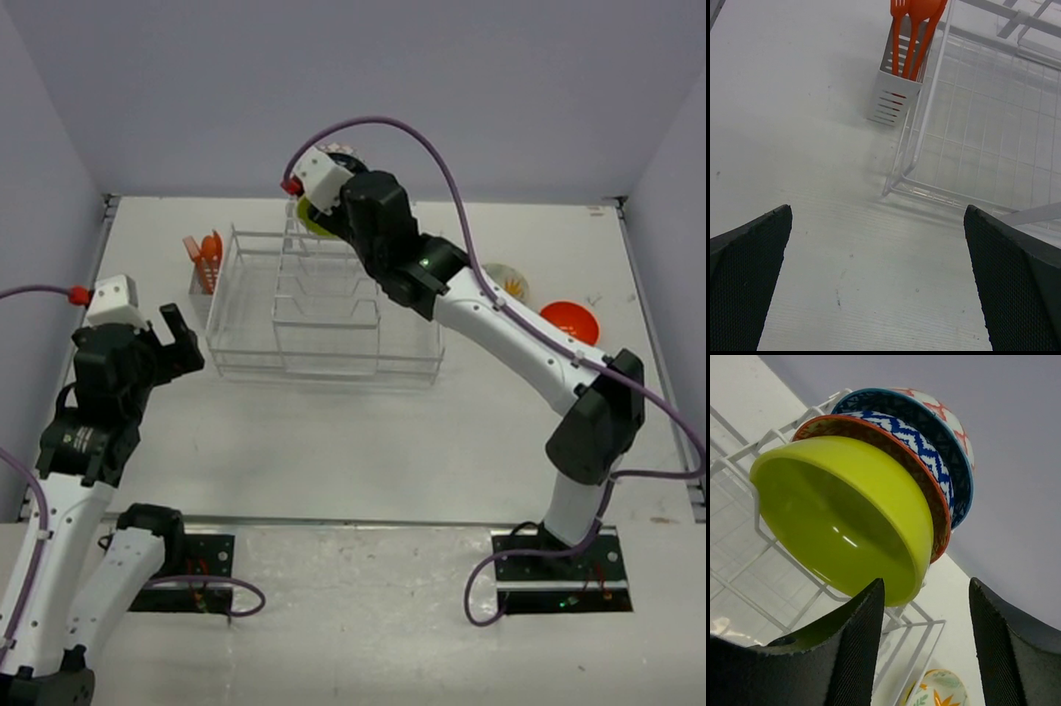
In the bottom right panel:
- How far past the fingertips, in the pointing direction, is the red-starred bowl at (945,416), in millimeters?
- roughly 89 mm
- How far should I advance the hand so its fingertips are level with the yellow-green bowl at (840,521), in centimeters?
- roughly 6.5 cm
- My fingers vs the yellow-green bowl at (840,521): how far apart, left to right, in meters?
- 0.062 m to the left
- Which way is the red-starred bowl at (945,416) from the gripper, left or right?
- right
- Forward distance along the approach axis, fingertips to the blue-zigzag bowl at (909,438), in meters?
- roughly 0.059 m
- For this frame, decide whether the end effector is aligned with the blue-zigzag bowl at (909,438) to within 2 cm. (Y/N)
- N
